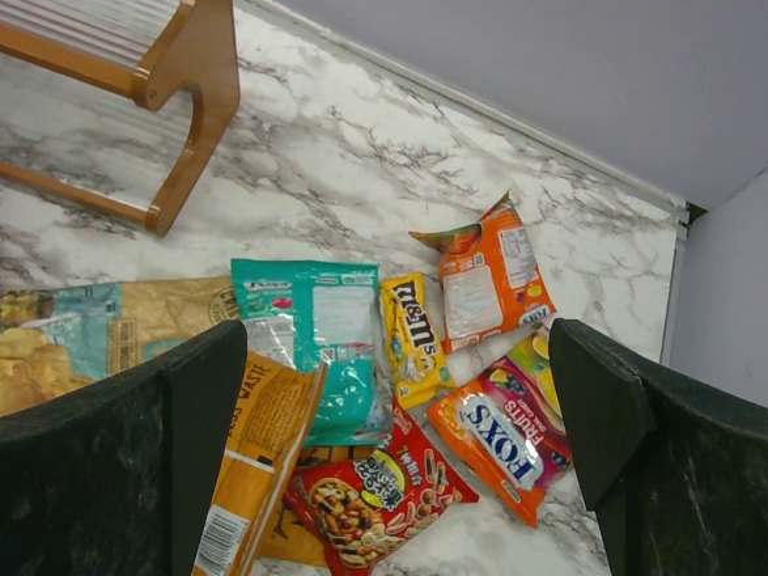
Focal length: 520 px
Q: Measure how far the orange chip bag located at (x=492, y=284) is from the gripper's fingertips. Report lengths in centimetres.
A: 37.5 cm.
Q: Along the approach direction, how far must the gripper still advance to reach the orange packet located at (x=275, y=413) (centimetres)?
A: 7.7 cm.
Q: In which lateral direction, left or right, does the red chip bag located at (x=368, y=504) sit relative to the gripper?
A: Left.
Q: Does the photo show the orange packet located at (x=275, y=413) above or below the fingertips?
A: Below.
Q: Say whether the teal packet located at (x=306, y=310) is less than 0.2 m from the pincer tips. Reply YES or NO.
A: NO.
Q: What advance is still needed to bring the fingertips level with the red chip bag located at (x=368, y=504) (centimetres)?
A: 2.8 cm.
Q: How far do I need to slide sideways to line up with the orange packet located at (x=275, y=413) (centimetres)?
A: Left: 9.9 cm.
